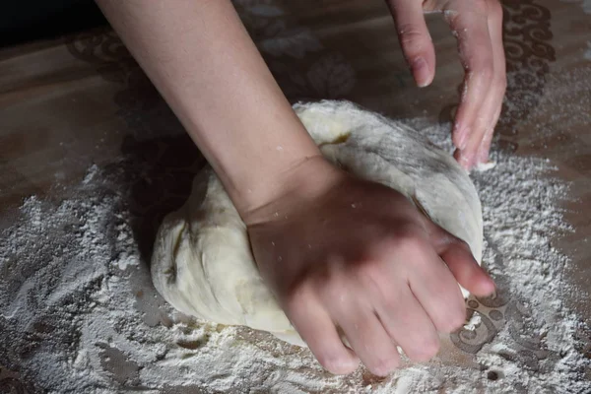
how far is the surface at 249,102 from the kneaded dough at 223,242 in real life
approximately 0.10 meters
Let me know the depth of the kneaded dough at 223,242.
approximately 0.57 meters
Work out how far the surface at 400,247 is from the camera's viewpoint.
approximately 0.51 meters
